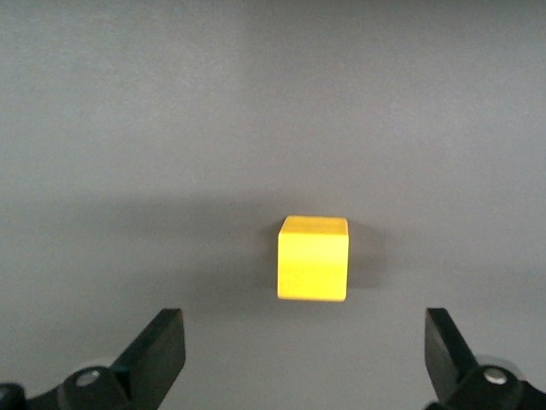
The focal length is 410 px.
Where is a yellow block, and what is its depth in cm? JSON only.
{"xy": [312, 242], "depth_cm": 28.1}
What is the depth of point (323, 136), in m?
0.332
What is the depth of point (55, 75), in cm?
32.8
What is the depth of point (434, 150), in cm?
33.3
